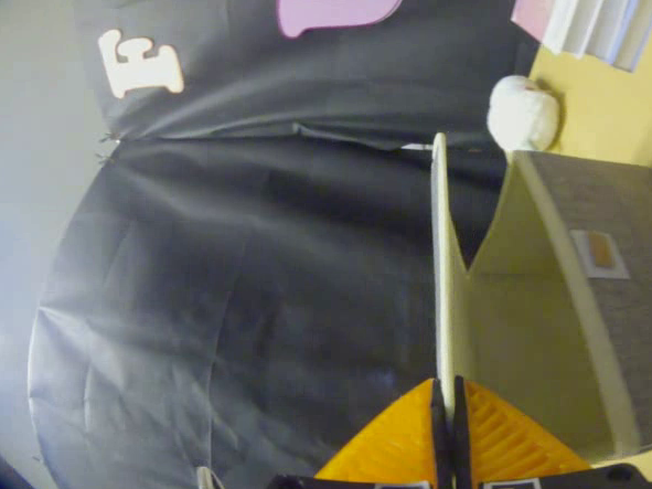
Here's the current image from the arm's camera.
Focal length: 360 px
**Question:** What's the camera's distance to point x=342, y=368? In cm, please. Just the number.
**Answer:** 64.7

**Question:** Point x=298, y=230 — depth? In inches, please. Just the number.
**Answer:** 33.2

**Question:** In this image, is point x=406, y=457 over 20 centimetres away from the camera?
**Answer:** no

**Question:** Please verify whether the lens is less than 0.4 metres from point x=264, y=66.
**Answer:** no

